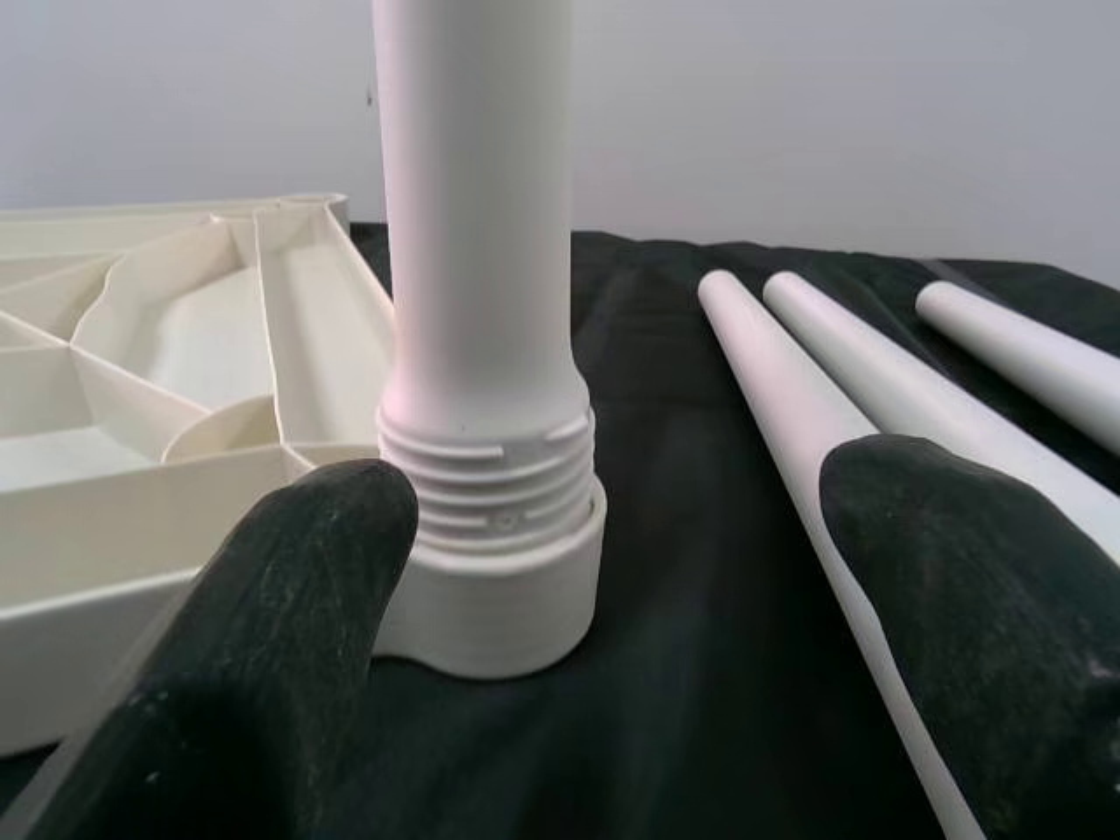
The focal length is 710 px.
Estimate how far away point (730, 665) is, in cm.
16.9
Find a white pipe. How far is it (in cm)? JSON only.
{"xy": [1068, 375], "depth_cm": 29.7}
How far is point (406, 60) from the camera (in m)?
0.12
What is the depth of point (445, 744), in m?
0.15
